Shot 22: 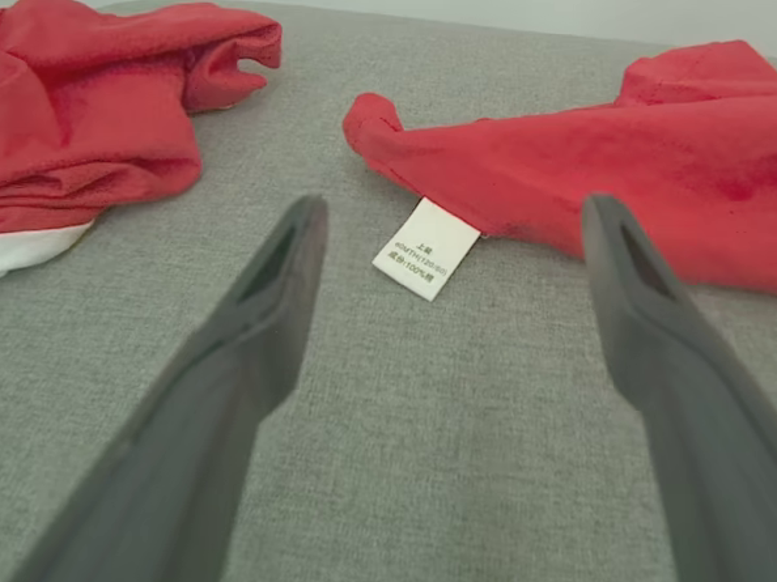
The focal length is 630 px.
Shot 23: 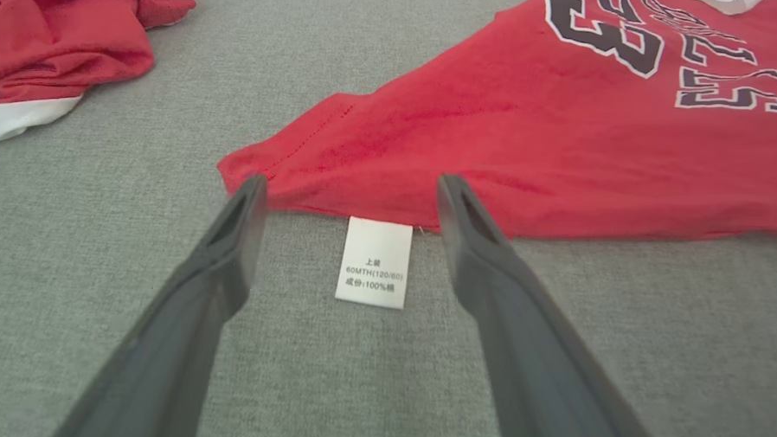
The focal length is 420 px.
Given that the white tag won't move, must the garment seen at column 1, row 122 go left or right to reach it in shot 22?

right

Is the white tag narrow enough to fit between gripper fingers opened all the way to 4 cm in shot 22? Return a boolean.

True

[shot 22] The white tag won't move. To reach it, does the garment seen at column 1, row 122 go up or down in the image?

down

